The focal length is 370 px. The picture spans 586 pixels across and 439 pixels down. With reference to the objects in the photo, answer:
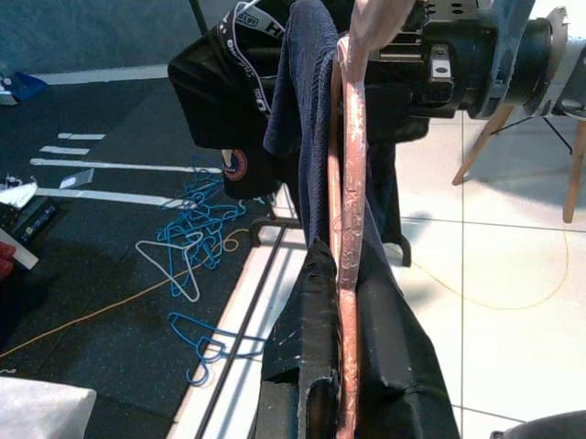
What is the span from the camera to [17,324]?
1085mm

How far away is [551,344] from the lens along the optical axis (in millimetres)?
891

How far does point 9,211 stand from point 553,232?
5.062 feet

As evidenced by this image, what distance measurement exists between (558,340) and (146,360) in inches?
40.88

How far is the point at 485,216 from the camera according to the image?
3.880 feet

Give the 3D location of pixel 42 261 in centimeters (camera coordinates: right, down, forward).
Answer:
(-86.1, 14.4, 124.9)

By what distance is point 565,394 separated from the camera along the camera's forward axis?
816 mm

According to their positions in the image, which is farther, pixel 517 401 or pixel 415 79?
pixel 517 401

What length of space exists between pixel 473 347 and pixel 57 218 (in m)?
1.469

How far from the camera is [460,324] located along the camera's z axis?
0.958 m

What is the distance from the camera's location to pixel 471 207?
1.218 m

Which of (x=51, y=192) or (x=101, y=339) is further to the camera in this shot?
(x=51, y=192)

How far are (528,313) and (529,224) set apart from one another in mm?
318

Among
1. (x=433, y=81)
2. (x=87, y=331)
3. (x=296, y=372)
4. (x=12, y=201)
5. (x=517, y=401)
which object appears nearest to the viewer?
(x=296, y=372)

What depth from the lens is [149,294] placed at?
1102 mm

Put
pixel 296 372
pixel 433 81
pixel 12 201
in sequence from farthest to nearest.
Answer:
pixel 12 201 > pixel 433 81 > pixel 296 372

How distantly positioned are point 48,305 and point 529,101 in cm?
130.9

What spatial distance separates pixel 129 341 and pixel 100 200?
67.4 centimetres

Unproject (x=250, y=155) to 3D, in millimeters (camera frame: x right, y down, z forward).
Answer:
(-84, -117, 686)

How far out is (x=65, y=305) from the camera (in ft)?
3.642

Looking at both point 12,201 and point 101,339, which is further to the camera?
point 12,201

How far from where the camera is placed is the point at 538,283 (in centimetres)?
100.4

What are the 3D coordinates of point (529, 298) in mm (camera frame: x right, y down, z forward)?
(626, 213, 978)
